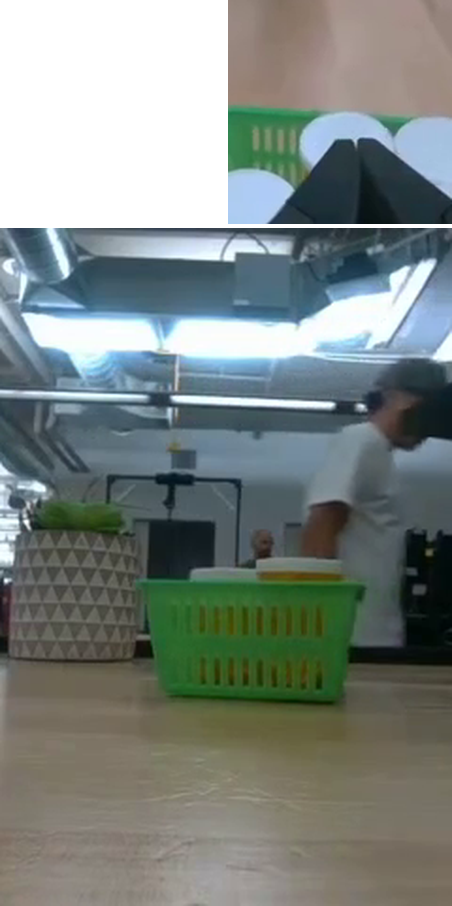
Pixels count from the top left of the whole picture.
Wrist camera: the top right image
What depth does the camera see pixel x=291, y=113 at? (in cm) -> ~27.5cm
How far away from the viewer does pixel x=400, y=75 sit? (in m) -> ~0.402m
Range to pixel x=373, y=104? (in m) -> ~0.372m
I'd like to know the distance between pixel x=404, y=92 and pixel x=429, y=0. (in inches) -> ~6.1in
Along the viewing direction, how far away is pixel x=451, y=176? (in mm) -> ~228mm
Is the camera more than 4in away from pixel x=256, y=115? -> yep
